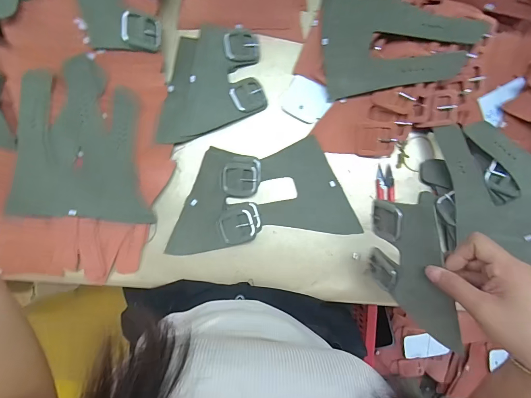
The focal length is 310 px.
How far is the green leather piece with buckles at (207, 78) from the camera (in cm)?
42.1
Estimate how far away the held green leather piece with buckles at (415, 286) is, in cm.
34.7
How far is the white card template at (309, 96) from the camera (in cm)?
43.7
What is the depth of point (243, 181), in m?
0.41
